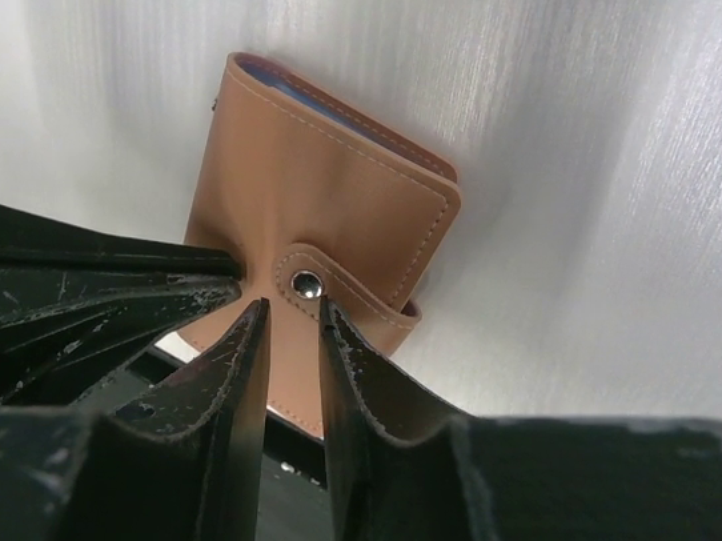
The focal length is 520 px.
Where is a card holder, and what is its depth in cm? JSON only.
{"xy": [327, 204], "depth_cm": 14.2}
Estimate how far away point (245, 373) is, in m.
0.092
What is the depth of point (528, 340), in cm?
14.0
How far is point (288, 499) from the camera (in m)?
0.218
